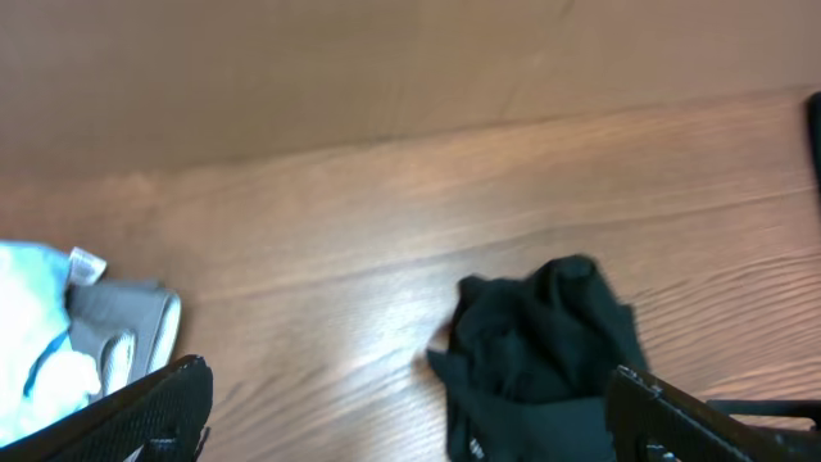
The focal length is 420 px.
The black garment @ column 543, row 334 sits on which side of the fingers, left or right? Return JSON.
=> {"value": "right"}
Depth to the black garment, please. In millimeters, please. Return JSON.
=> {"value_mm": 409}
